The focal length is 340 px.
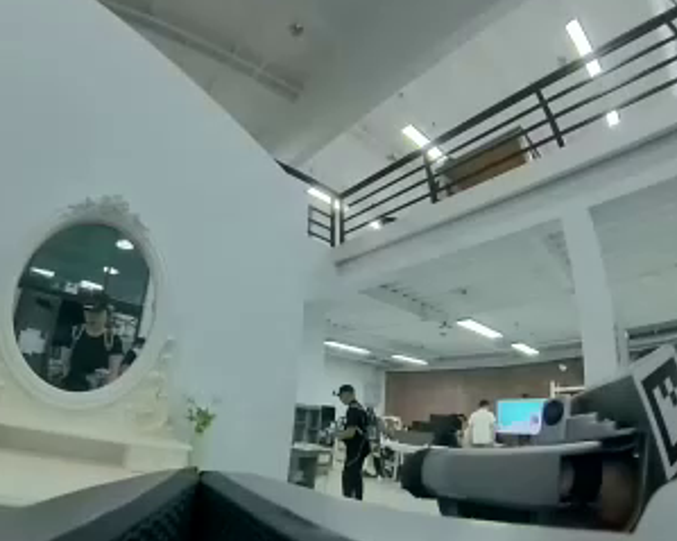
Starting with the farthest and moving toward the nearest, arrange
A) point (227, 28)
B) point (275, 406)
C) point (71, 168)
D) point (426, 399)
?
point (426, 399)
point (227, 28)
point (275, 406)
point (71, 168)

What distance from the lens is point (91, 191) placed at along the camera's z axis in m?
0.978

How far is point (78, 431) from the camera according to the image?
68.6 centimetres

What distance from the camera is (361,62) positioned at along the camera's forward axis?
4.777 meters

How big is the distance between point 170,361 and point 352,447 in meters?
2.100

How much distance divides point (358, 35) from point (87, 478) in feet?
18.890

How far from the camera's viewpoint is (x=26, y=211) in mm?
789

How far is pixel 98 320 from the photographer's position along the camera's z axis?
902mm

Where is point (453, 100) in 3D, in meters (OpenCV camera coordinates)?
(1.915, -2.597, 5.358)

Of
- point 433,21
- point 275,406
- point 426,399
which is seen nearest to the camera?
point 275,406

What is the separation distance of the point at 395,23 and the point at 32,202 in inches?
194.32

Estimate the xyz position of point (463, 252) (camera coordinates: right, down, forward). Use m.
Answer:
(1.228, -0.180, 3.537)

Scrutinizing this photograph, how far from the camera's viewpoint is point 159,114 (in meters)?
1.283

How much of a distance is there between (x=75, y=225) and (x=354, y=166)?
5.862m

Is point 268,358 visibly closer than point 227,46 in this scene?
Yes

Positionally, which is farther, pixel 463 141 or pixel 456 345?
pixel 456 345

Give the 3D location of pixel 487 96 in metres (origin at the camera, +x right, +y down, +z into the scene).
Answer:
(2.433, -2.629, 5.253)

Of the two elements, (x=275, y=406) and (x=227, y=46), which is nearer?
(x=275, y=406)

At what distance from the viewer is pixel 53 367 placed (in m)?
0.748

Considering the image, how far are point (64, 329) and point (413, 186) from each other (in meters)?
3.942

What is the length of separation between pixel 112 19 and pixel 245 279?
1.489 m

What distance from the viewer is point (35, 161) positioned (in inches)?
33.19

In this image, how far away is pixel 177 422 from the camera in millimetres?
963
